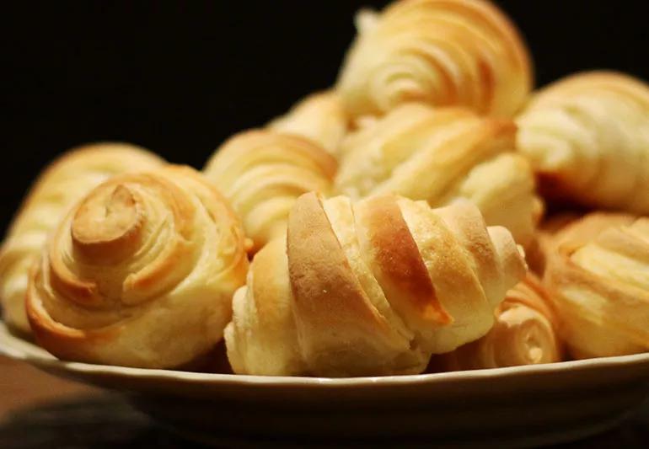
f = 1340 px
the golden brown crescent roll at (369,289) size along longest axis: 3.3 in.
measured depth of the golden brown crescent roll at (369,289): 14.7 in.
